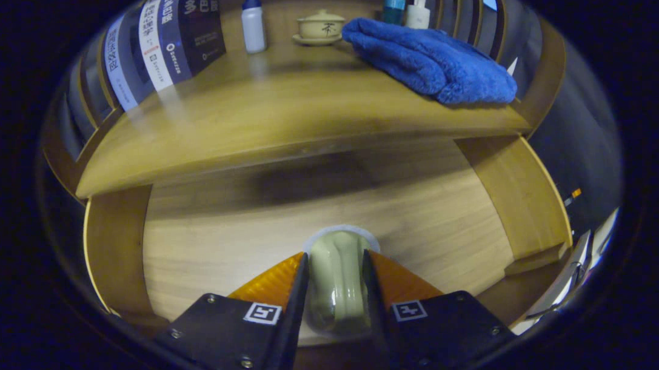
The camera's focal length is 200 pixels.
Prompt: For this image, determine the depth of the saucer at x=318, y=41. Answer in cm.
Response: 21

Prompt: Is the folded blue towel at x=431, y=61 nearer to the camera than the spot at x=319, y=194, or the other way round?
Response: folded blue towel at x=431, y=61

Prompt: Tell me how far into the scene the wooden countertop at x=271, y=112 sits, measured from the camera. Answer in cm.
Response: 12

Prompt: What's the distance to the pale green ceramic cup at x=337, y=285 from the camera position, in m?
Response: 0.12

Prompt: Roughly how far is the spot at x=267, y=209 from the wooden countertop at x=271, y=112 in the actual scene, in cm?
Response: 13

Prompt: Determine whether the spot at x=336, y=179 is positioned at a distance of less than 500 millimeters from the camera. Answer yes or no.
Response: Yes

